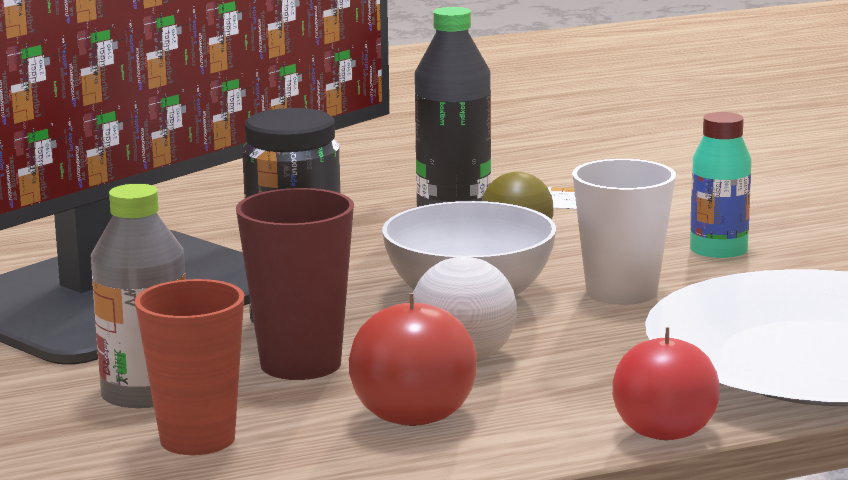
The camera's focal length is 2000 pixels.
Check which of the bottle at pixel x=119, y=281 and the spot at x=451, y=140 is farther from the camera. -> spot at x=451, y=140
Is the cup at pixel x=193, y=361 or the spot at x=671, y=36 the nearer one? -> cup at pixel x=193, y=361
Estimate the real-world distance between the bottle at pixel x=119, y=281 and the cup at pixel x=193, y=361. In metres, please. Leave out the unit. -> 0.10
For this photo, is the spot at x=768, y=49 or the spot at x=233, y=270 closer to the camera? -> spot at x=233, y=270
